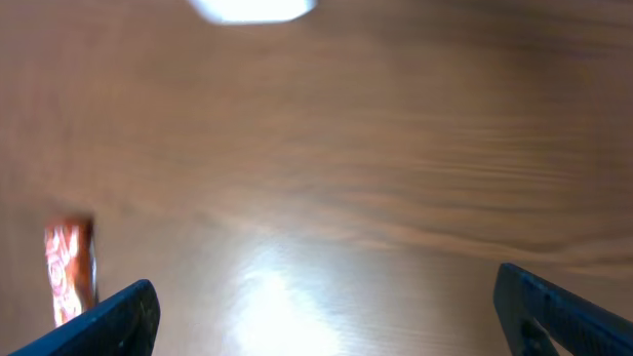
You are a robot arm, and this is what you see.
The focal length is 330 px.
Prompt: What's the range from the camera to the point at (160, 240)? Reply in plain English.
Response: Along the camera's viewing axis, the point at (160, 240) is 13.5 inches out.

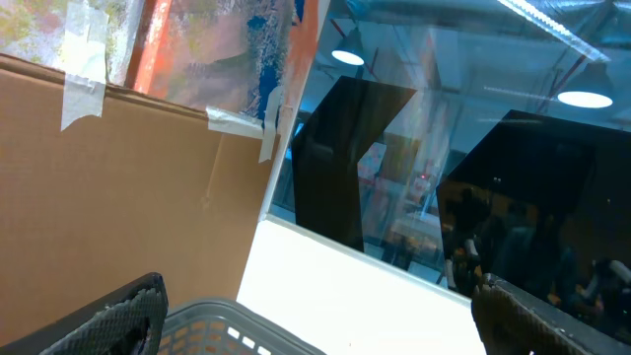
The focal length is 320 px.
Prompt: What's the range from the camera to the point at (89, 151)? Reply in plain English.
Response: Along the camera's viewing axis, the point at (89, 151) is 17.3 inches out.

